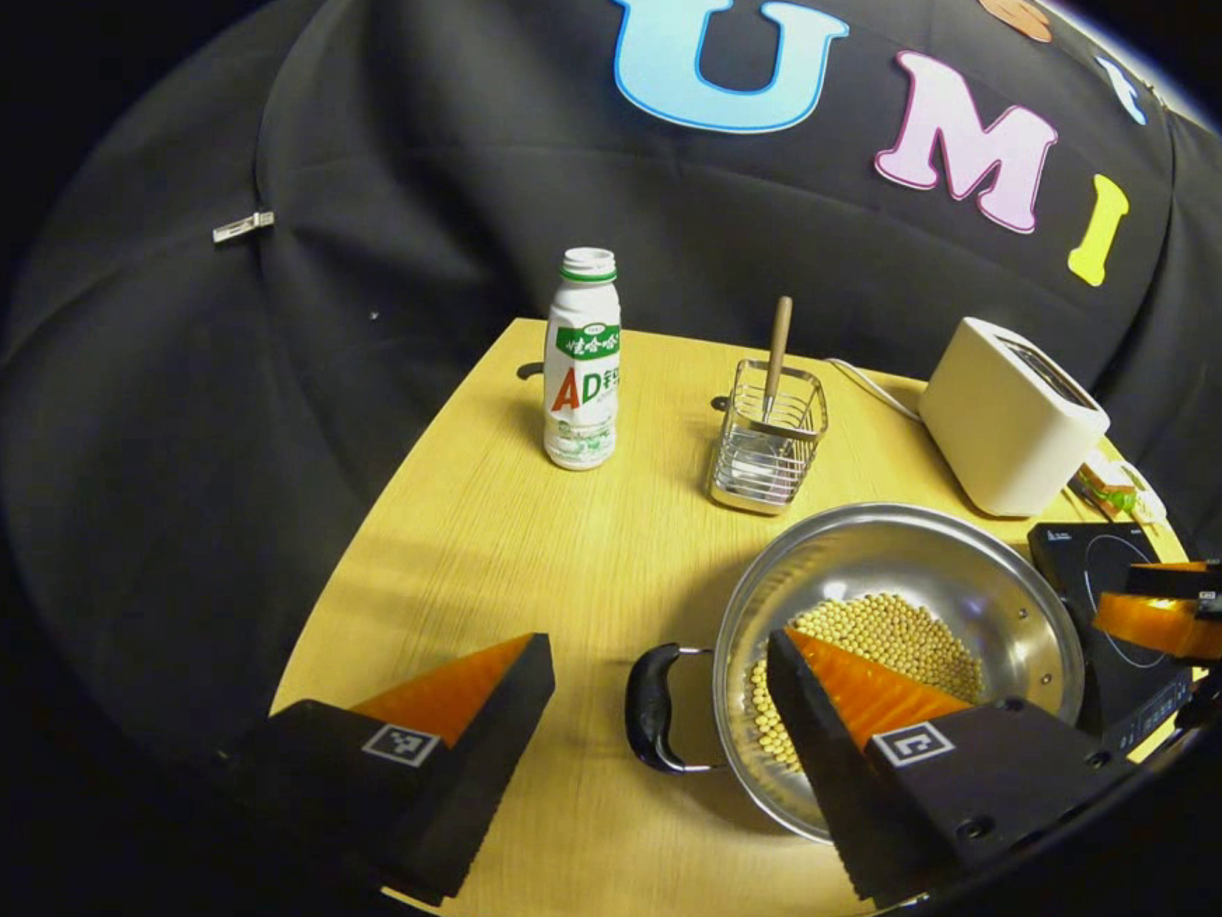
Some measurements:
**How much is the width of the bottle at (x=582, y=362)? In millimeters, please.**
54

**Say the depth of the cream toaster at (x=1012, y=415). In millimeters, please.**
356

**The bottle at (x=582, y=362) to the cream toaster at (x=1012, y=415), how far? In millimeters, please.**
423

